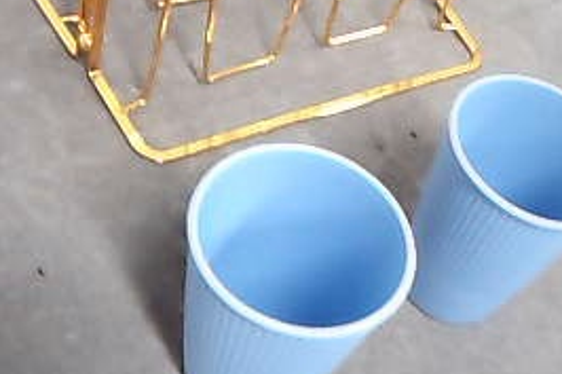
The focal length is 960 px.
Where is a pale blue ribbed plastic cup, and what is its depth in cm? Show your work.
Pixel: (529, 170)
Edge pixels: (477, 319), (560, 88)
Size in the image = sqrt((560 - 477)**2 + (319 - 88)**2) = 245 px
True size ~ 11.7 cm
Depth = focal length * true size / size in the image = 960 * 11.7 / 245 = 45.8 cm
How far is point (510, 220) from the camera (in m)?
0.391
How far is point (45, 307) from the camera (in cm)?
41.3
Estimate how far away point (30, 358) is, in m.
0.399
